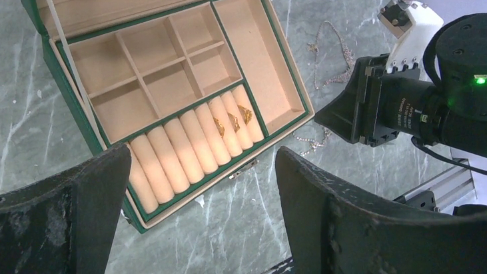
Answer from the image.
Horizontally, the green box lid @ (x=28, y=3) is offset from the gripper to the left.
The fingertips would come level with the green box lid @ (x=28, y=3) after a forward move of 9 centimeters.
